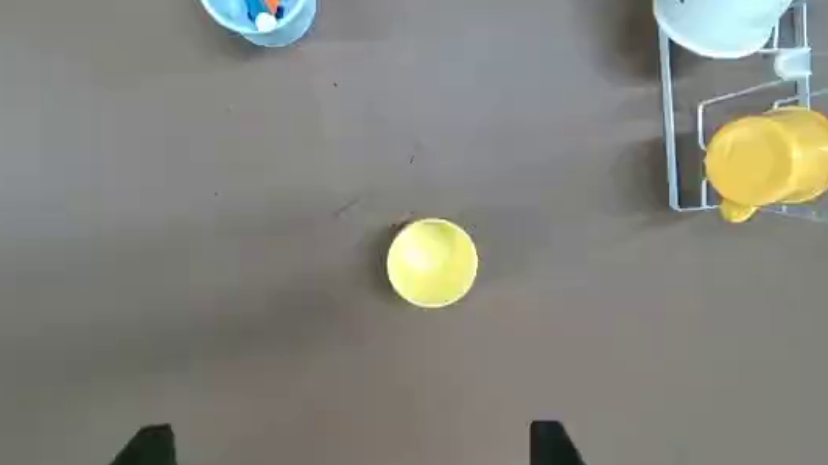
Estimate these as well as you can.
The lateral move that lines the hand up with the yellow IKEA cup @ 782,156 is 28 centimeters right.
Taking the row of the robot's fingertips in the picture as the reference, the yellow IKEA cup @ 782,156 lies above it.
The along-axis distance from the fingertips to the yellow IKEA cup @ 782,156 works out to 27 centimeters.
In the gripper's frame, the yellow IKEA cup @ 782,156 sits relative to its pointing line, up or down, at 6 centimeters up.
